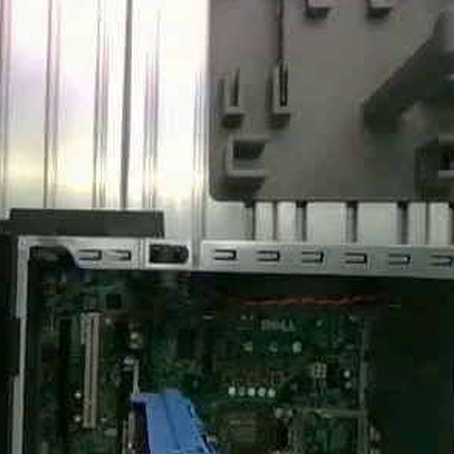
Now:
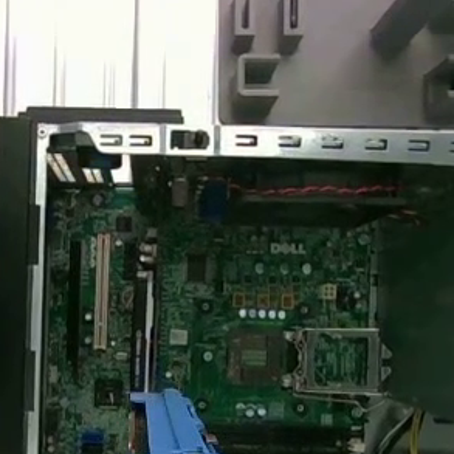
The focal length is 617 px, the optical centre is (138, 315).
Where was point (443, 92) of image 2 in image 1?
[434, 170]
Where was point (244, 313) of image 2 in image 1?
[233, 391]
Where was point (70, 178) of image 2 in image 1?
[58, 261]
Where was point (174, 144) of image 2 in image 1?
[153, 258]
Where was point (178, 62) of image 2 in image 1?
[169, 136]
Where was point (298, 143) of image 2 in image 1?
[277, 257]
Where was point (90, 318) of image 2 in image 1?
[80, 396]
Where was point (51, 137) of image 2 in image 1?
[32, 248]
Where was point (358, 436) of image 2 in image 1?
out of view
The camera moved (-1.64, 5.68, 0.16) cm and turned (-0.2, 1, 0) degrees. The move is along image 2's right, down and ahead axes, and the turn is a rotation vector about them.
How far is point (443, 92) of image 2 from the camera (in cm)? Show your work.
Same point in image 1: (434, 170)
Lens distortion: too large to triangulate
Depth by eye ~ 45.3 cm
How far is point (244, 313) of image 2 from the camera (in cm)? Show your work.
Same point in image 1: (233, 391)
Lens distortion: small
Corrected for the turn = (233, 391) rotated by (0.2, -1, 0) degrees = (222, 389)
Disparity in y = 389 - 313 = 76 px
Pixels from centre = 389 - 315 = 74 px
Depth = (focal length * move down - pixels from centre * move ahead) / disparity = (617 * 5.68 - 74 * 0.16) / 76 = (3504.56 - 11.84) / 76 = 3492.72 / 76 = 46.0 cm
